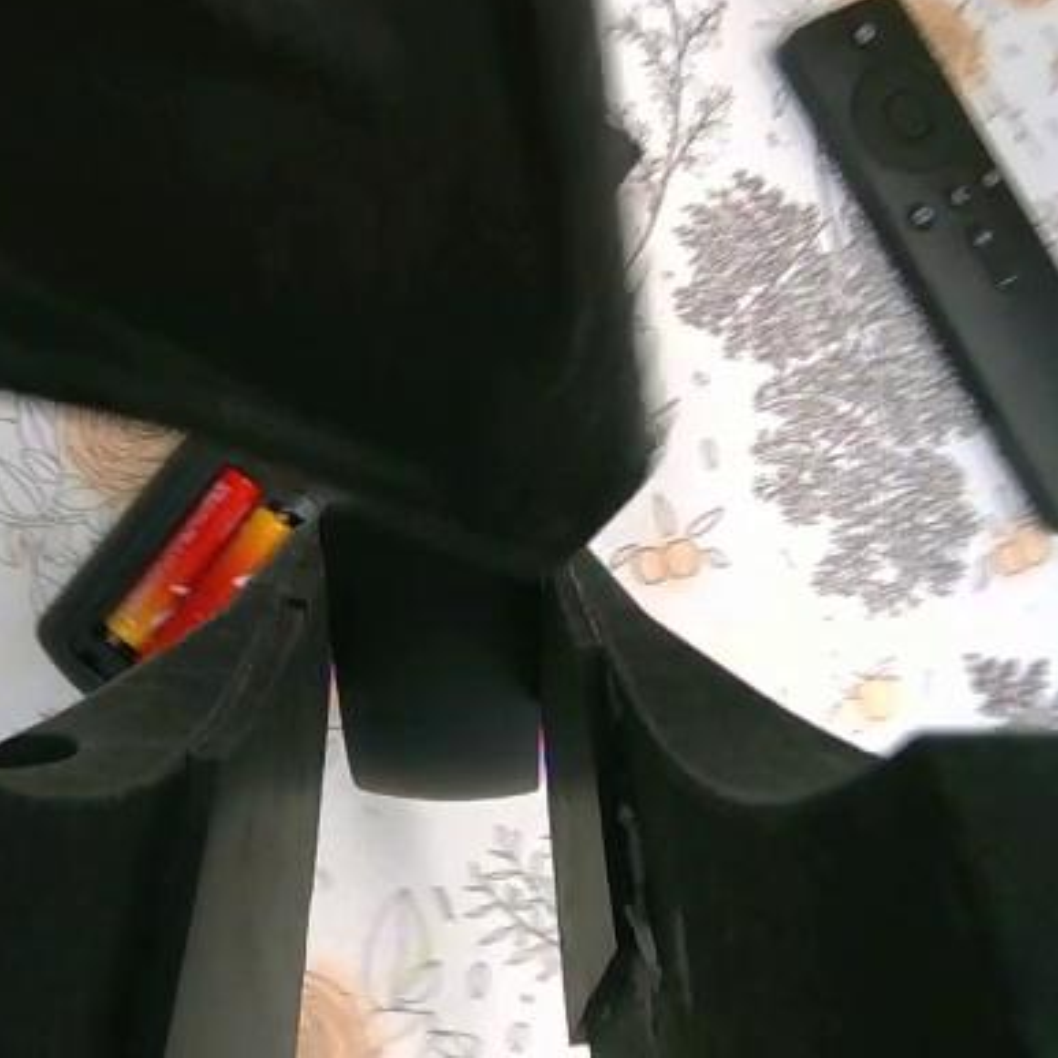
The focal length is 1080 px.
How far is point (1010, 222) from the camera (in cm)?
27.9
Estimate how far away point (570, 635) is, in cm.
11.1
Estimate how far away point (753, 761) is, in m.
0.072
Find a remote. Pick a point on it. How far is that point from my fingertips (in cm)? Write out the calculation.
Where the fingertips would meet: pixel (439, 552), depth ≈ 14.9 cm
Remote: pixel (925, 176), depth ≈ 27.9 cm
Ahead = object depth - fingertip depth = 27.9 - 14.9 = 13.0 cm
Right of the fingertips ≈ 12.5 cm
Down from the fingertips ≈ -8.1 cm
Distance = √(ahead² + right² + down²) = √(13.0² + 12.5² + (-8.1)²) = 19.8 cm
